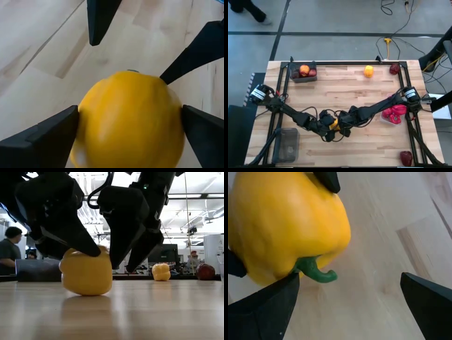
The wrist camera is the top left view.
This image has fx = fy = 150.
fingertips → the pepper at column 129, row 116	1.0 inches
